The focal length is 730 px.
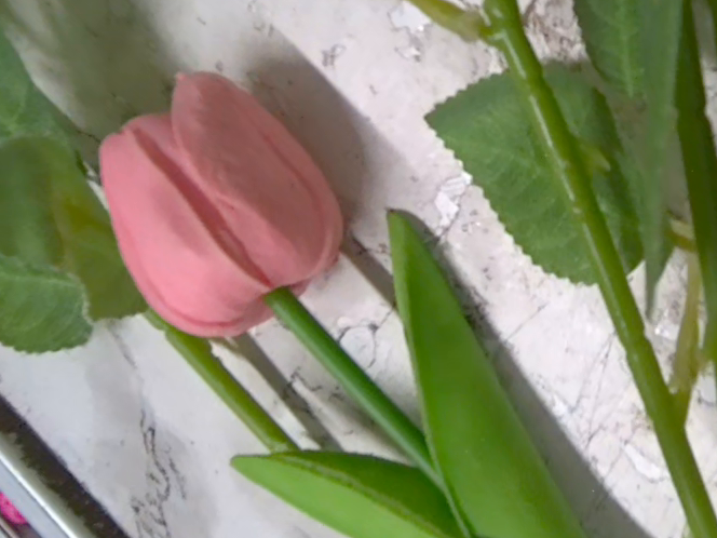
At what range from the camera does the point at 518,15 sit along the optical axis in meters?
0.120

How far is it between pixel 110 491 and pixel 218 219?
0.351 feet

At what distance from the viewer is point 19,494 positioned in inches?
9.34

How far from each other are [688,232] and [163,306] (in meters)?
0.095

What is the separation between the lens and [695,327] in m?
0.124

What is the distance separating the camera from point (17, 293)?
0.655ft

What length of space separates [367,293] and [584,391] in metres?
0.051

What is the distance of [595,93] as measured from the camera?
11.7cm

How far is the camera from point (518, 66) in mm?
119

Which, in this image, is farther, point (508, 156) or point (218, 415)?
point (218, 415)

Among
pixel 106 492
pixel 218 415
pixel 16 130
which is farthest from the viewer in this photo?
pixel 106 492

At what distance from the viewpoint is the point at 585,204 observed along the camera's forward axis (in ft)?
0.371

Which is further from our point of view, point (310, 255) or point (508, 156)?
point (310, 255)

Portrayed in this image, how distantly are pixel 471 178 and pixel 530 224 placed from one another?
0.062ft

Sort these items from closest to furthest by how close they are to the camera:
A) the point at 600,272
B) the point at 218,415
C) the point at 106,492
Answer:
the point at 600,272
the point at 218,415
the point at 106,492

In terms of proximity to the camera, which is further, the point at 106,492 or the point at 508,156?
the point at 106,492

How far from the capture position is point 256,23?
6.45 inches

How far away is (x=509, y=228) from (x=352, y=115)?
43mm

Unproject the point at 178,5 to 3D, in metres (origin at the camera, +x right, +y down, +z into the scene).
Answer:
(-0.036, -0.053, 0.174)

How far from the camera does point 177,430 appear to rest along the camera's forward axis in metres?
0.206

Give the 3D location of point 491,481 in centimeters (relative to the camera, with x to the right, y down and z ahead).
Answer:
(2.6, 3.7, 14.0)

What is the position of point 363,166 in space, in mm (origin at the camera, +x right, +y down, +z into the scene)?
(2, -20, 158)
